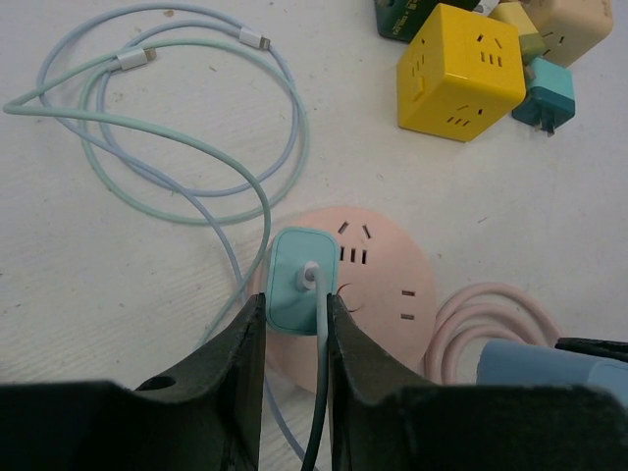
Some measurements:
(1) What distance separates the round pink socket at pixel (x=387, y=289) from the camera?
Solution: Around 0.205 meters
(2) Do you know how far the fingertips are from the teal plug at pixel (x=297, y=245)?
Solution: Around 0.022 meters
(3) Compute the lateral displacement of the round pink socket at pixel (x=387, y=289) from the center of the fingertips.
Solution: 0.044 meters to the right
